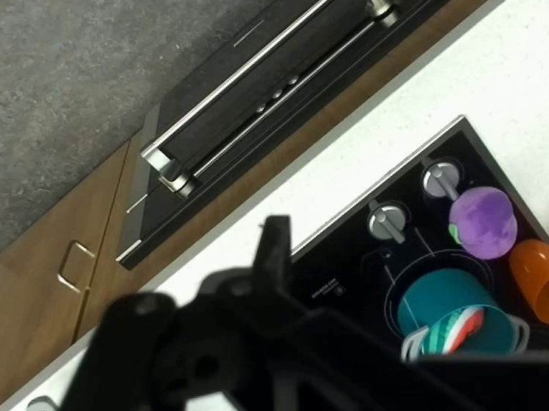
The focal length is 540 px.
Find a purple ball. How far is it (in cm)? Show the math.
Location: (482, 222)
Edge pixels: (483, 186), (483, 259)
Size in the image = 259 - 186 = 73 px
Physical size ≈ 7.5 cm
Distance = focal length × physical size / size in the image = 540 × 7.5 / 73 = 55.5 cm
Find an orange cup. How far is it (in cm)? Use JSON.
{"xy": [545, 281], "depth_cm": 56.8}
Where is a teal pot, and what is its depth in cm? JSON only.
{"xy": [449, 299], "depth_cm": 57.1}
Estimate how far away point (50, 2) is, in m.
1.213
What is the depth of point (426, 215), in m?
0.594
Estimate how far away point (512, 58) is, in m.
0.536
